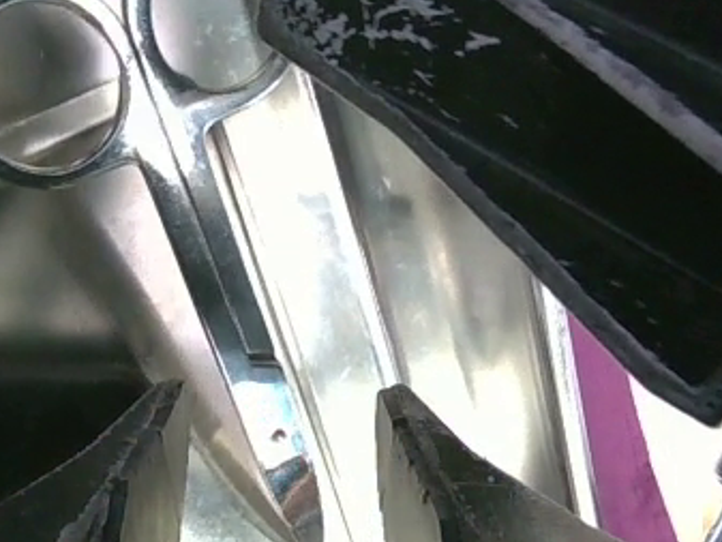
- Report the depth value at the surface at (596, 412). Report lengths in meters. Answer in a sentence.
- It's roughly 0.280 meters from the lens.
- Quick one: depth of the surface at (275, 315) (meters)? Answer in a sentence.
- It's about 0.168 meters away.
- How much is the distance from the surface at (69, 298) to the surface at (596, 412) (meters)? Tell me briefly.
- Straight line: 0.195 meters.
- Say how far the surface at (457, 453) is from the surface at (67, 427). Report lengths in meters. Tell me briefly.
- 0.069 meters
